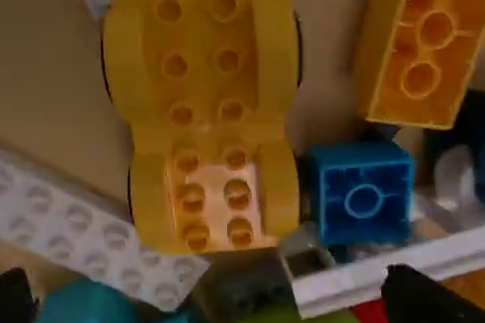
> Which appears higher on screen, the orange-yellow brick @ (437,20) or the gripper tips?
In the image, the orange-yellow brick @ (437,20) appears higher than the gripper tips.
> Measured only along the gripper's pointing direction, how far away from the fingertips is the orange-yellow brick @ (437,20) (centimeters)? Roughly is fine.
Around 6 cm forward.
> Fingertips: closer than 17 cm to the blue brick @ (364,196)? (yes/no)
Yes
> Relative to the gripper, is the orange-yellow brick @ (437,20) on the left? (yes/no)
No
